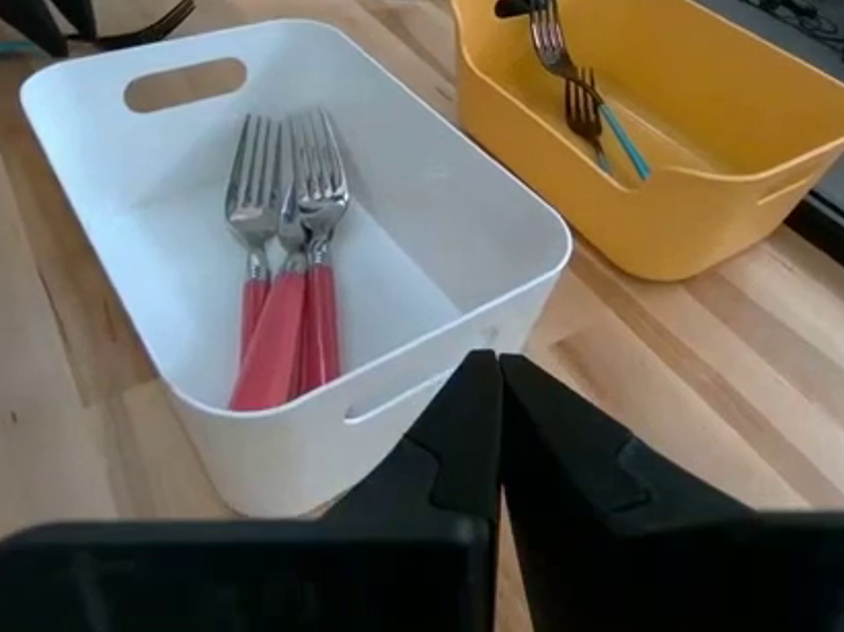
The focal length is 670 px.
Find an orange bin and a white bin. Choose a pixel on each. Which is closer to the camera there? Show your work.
Orange bin: pixel (742, 120), depth ≈ 38.3 cm
White bin: pixel (450, 243), depth ≈ 29.4 cm
Depths: 29.4 < 38.3
Closer to the camera: white bin
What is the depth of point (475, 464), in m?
0.067
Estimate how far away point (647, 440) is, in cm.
27.1
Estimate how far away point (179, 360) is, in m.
0.268
